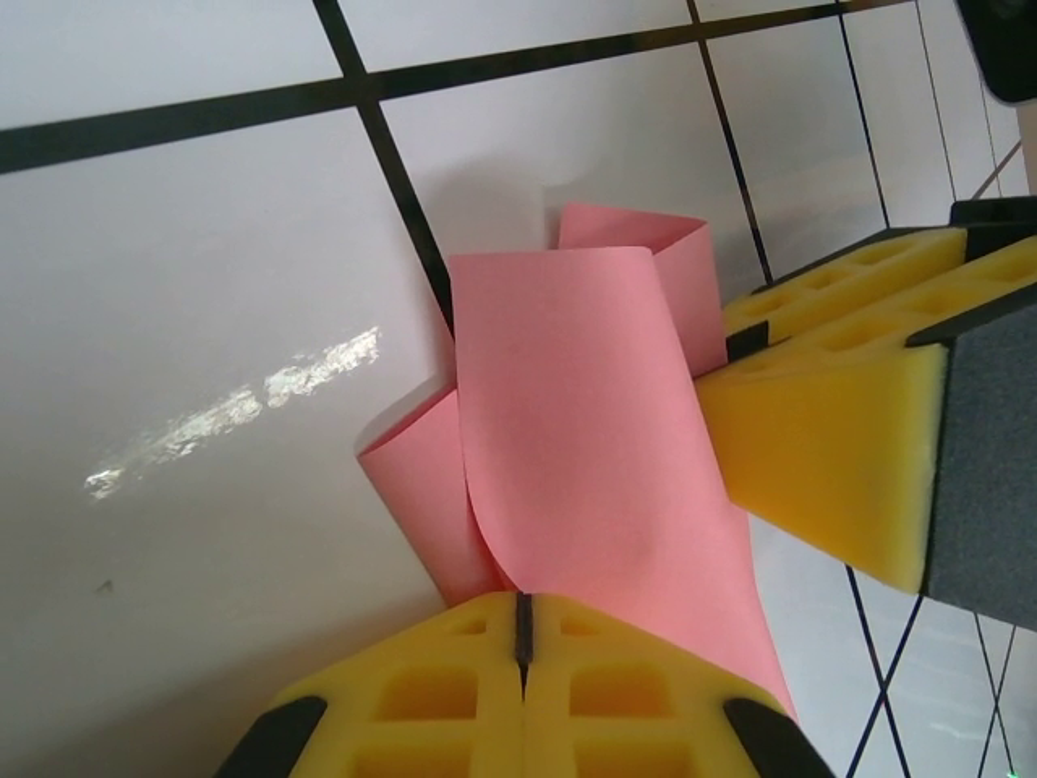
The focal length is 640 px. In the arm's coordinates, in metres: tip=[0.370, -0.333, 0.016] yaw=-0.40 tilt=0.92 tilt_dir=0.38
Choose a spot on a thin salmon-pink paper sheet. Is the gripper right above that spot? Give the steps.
Thin salmon-pink paper sheet: pixel (559, 474)
Where the gripper would land: (496, 619)
Error right in the image ≈ 0.004 m
Error up in the image ≈ 0.022 m
Image right, in the arm's axes = (cos(yaw), sin(yaw)) = (cos(-0.40), sin(-0.40)) = (0.921, -0.389)
Image up, in the arm's axes = (-sin(yaw), cos(yaw)) = (0.389, 0.921)
Move = error right · image right + error up · image up = 0.004 · (0.921, -0.389) + 0.022 · (0.389, 0.921) = (0.012, 0.019) m
Goal = tip + move = (0.370, -0.333) + (0.012, 0.019) = (0.382, -0.314) m
Distance to move = √(0.012² + 0.019²) = 0.022 m
Lined up (within 0.02 m)? 0.022 ≥ 0.02, so no
